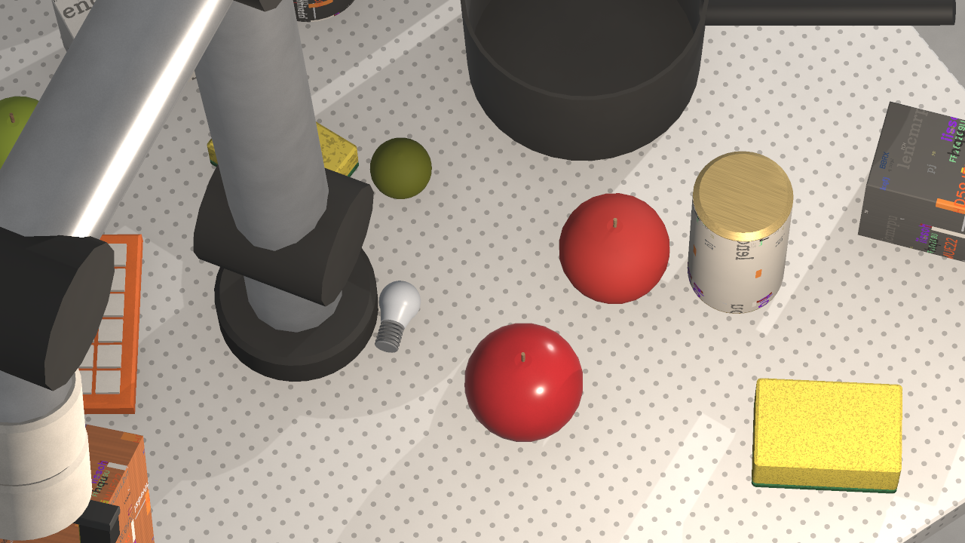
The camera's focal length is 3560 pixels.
| Euclidean the sponge @ (827, 435)–the ball @ (400, 168) | 1.1ft |
| the bulb @ (396, 314) depth value | 7.9ft |
| the sponge @ (827, 435) z-depth | 7.7ft |
| the ball @ (400, 168) distance from lens | 8.0ft |
| the can @ (739, 231) depth from viewpoint | 7.6ft |
| Euclidean the bulb @ (396, 314)–the can @ (739, 231) | 0.8ft |
| the point at (318, 296) depth value | 7.5ft |
